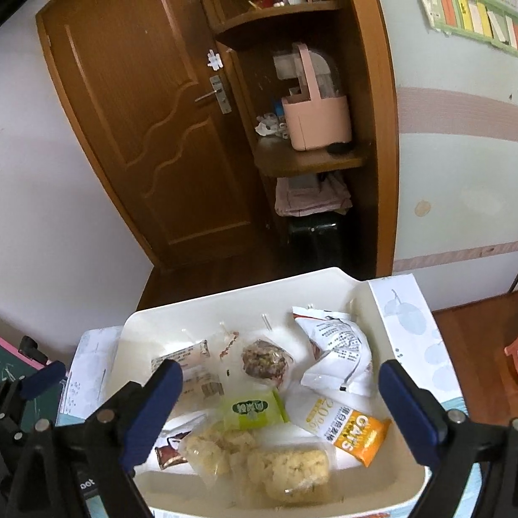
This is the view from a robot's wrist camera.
Q1. Which way would you flick the orange oat pack at (347, 424), right or left from the camera's view, to widen its gap to the round brown snack?
A1. Right.

Q2. Trimming the picture from its left side, which would disappear sooner: the orange oat pack at (347, 424) or the round brown snack?
A2. The round brown snack.

